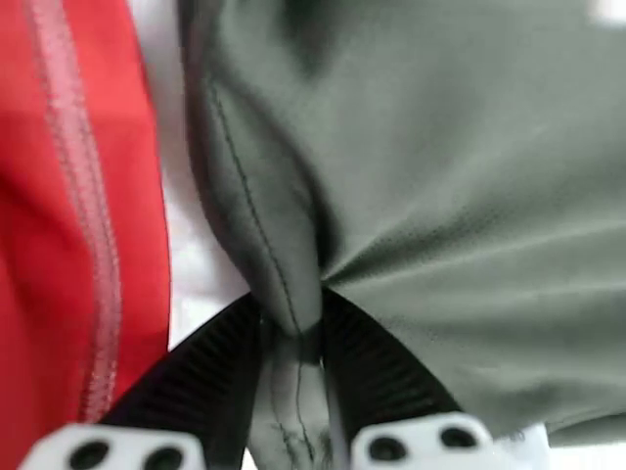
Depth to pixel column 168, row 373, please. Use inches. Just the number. 3.6
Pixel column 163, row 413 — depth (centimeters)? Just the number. 8.2
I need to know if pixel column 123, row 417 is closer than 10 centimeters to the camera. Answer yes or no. Yes.
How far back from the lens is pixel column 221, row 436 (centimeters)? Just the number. 8.1
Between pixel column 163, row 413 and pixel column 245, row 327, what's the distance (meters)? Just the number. 0.031
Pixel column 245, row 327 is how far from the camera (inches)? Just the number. 4.3
